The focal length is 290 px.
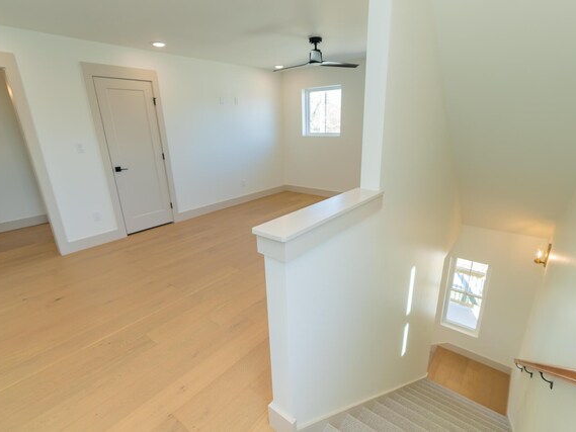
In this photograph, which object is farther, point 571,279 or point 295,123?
point 295,123

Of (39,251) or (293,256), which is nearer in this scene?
(293,256)

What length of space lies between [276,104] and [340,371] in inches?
208

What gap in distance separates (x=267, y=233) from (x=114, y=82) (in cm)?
376

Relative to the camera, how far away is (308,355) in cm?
141

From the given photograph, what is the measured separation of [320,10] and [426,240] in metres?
2.37

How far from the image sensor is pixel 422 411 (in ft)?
7.88

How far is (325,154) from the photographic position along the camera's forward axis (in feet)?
18.8

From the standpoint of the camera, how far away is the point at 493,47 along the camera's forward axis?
1.97 meters

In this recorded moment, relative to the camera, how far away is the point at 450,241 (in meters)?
4.14

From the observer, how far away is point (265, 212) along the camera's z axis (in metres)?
5.03

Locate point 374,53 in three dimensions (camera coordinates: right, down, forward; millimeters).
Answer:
(461, -870, 1532)

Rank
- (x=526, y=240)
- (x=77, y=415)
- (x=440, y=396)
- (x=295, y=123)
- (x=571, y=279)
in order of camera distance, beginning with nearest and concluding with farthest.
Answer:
(x=77, y=415) → (x=571, y=279) → (x=440, y=396) → (x=526, y=240) → (x=295, y=123)

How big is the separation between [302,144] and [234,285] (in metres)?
3.92

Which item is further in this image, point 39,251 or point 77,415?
point 39,251

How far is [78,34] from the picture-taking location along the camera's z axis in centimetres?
318

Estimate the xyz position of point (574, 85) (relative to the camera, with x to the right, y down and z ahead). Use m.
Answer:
(2.05, -0.93, 2.01)

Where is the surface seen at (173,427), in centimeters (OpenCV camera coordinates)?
(-59, 110, 152)

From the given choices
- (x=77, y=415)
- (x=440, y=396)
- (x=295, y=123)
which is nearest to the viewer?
(x=77, y=415)

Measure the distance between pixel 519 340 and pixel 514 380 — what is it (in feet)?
3.20

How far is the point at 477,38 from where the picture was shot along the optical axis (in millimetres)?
1959

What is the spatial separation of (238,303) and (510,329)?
15.6 ft

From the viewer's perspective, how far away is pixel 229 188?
17.7 feet
